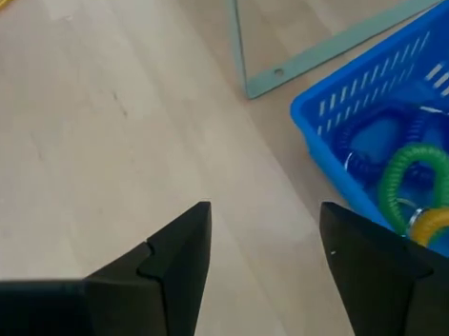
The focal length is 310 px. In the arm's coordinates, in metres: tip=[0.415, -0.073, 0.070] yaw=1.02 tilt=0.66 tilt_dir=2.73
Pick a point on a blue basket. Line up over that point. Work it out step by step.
Blue basket: pixel (415, 127)
Going straight down, the gripper lands at: (272, 232)
Offset right in the image ≈ 0.084 m
Offset up in the image ≈ 0.058 m
Image right, in the arm's axes = (cos(yaw), sin(yaw)) = (cos(1.02), sin(1.02)) = (0.523, 0.852)
Image up, in the arm's axes = (-sin(yaw), cos(yaw)) = (-0.852, 0.523)
Move = offset right × image right + offset up × image up = 0.084 × (0.523, 0.852) + 0.058 × (-0.852, 0.523) = (-0.005, 0.102) m
New position = tip + move = (0.415, -0.073) + (-0.005, 0.102) = (0.410, 0.029) m
Length of the move = √((-0.005)² + 0.102²) = 0.102 m
Lined up to begin with (within 0.02 m)? 0.102 ≥ 0.02, so no
